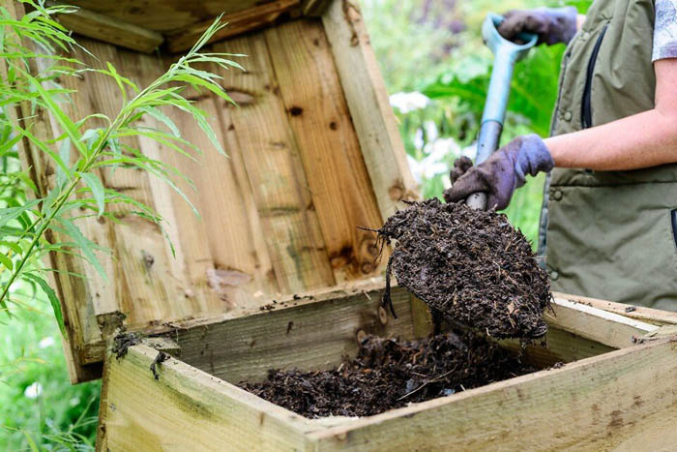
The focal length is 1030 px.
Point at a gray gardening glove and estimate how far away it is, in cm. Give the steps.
Location: (500, 171)
Edges: (444, 196), (547, 150)
Size in the image = sqrt((547 - 444)^2 + (196 - 150)^2) = 113 px
Real size: about 17.0 cm
Depth = focal length * real size / size in the image = 1030 * 17.0 / 113 = 155.0 cm
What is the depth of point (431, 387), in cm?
144.1
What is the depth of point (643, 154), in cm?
150.5
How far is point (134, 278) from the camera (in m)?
1.60
